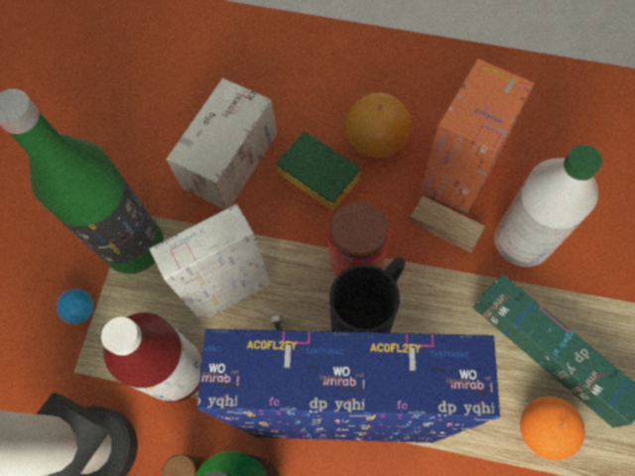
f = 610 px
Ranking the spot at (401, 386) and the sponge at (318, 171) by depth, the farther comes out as the sponge at (318, 171).
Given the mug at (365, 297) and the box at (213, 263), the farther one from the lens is the mug.
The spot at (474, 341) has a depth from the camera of 393 mm.
